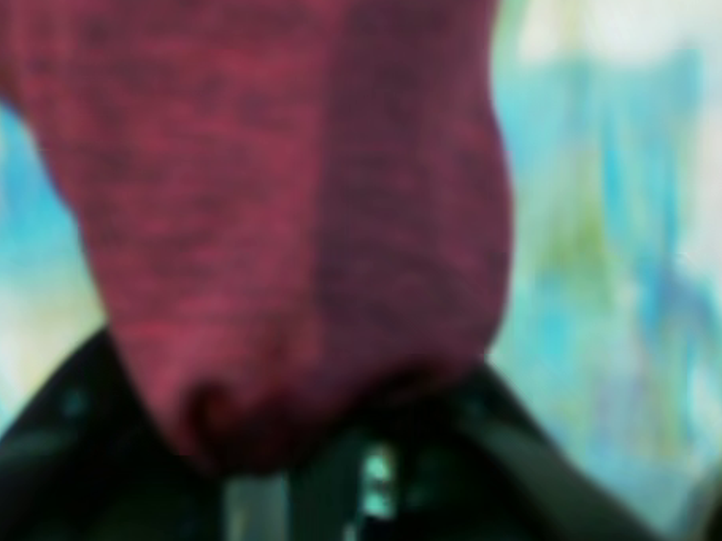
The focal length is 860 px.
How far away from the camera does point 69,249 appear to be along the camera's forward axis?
15.7 centimetres

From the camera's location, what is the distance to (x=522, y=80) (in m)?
0.151

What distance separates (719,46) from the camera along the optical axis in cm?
15.0

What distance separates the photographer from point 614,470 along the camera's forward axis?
0.542ft

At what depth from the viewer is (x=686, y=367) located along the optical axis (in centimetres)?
16.0

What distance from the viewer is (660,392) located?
161 mm

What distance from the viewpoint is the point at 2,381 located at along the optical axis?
0.534 feet

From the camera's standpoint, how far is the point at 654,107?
5.97 inches
